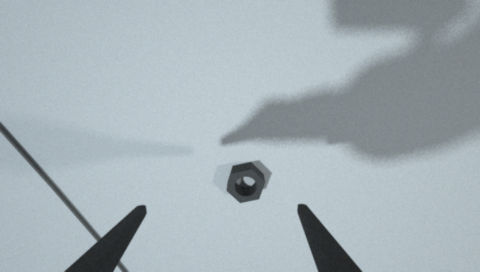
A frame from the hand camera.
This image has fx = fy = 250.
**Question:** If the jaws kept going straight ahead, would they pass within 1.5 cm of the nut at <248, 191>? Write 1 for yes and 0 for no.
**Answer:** 0

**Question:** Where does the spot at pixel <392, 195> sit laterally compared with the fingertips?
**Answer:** 13.1 cm to the right

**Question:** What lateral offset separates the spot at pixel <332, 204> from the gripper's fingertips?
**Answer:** 8.4 cm to the right

